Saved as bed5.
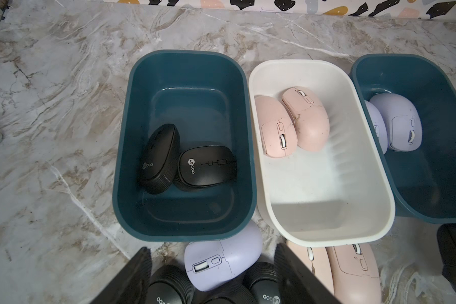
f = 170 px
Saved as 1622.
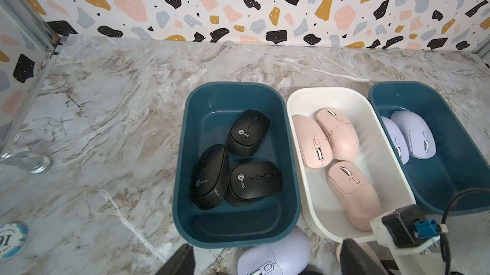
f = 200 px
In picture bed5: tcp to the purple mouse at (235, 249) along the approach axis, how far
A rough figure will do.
approx. 8 centimetres
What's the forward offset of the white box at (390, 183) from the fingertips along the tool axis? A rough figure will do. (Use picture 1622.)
approx. 19 centimetres
